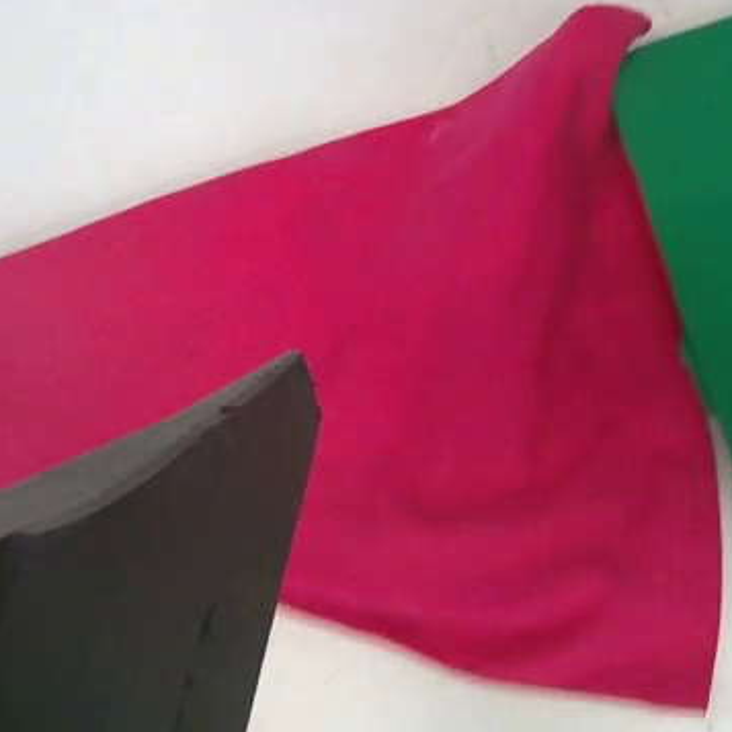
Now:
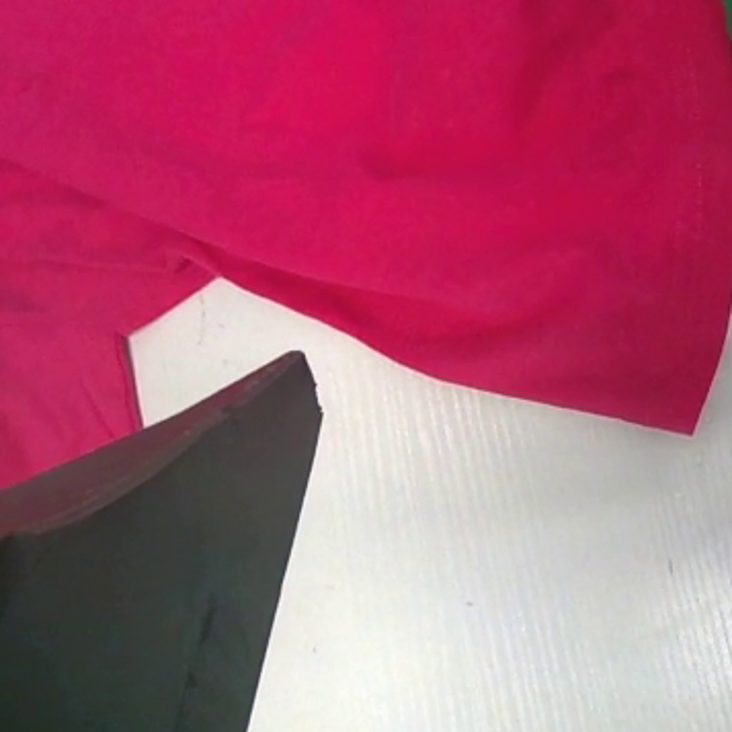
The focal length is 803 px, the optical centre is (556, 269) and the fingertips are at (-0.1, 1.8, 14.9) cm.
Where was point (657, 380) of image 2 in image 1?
[671, 670]
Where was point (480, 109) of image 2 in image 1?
[500, 457]
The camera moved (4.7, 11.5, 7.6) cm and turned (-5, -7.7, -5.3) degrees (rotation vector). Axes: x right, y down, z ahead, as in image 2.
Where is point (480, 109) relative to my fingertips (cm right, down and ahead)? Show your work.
Match in image 1: (500, 457)
Lens distortion: small
Corrected for the turn = (500, 457) rotated by (5, 7.7, 5.3) degrees = (594, 383)
Shift in y = 383 − 109 = 274 px
Pixels from centre = 383 − 269 = 114 px
Depth = (focal length × move down − pixels from centre × move ahead) ÷ shift = (803 × 11.5 − 114 × 7.6) ÷ 274 = (9234.5 − 866.4) ÷ 274 = 8368.1 ÷ 274 = 30.5 cm
Right of the camera = (x − centre x) × depth ÷ focal length = (480 − 556) × 30.5 ÷ 803 = -2.9 cm
Down from the camera = (y − centre y) × depth ÷ focal length = (109 − 269) × 30.5 ÷ 803 = -6.1 cm
Offset = (right, down, depth) − fingertips = (-2.9, -6.1, 30.5) − (-0.1, 1.8, 14.9) = (-2.8, -7.9, 15.6) cm
If I closed now, would that point be between the fingertips? no
